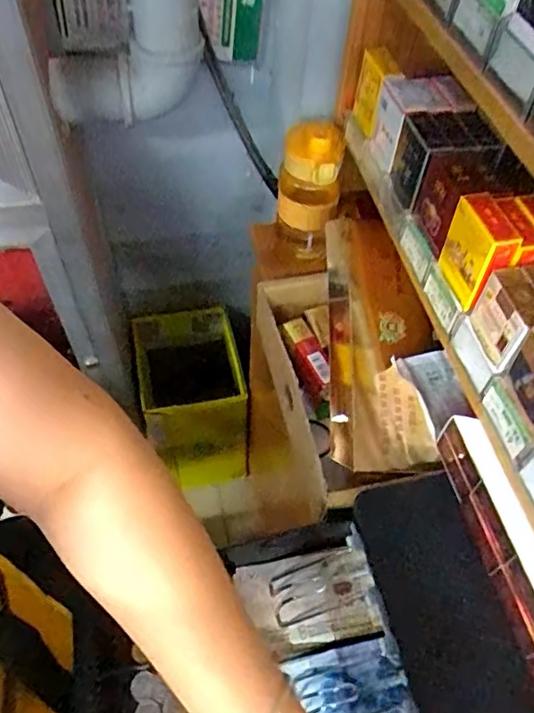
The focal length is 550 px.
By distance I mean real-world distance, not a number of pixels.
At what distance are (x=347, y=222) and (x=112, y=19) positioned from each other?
1.377 feet

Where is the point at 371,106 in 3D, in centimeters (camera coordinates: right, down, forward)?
(10.5, -25.0, 55.5)

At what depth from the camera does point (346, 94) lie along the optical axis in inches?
24.00

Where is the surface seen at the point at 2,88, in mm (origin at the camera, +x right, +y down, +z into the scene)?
(-268, -271, 561)

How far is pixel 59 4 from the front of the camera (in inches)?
28.08

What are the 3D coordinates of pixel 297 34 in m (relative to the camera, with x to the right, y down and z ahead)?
(0.040, -0.414, 0.713)

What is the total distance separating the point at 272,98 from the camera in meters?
0.861

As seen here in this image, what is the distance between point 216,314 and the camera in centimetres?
121.4

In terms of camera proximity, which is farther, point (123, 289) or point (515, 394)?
point (123, 289)

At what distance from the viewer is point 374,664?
0.427m

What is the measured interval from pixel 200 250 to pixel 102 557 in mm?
849

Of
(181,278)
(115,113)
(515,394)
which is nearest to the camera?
(515,394)

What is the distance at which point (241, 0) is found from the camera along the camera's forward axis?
0.739 metres

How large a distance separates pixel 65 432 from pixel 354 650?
0.960ft

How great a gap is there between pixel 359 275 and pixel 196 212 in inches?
17.02

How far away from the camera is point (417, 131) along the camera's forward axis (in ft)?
1.559

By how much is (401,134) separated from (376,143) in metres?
0.070

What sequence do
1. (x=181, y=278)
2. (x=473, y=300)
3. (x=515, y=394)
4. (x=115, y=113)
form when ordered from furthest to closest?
(x=181, y=278)
(x=115, y=113)
(x=473, y=300)
(x=515, y=394)

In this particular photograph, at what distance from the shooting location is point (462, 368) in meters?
0.453

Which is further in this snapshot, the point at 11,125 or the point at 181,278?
the point at 181,278

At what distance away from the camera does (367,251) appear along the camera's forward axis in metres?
0.662

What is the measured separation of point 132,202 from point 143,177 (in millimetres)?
63

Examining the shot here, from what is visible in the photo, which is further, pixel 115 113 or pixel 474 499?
pixel 115 113
